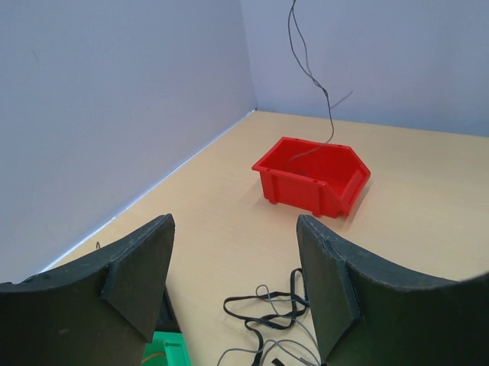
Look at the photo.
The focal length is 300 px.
3D distance between the black strap located at column 265, row 320 and the red bin located at column 322, row 182 ... 222 mm
the red bin estimated length ... 198 mm
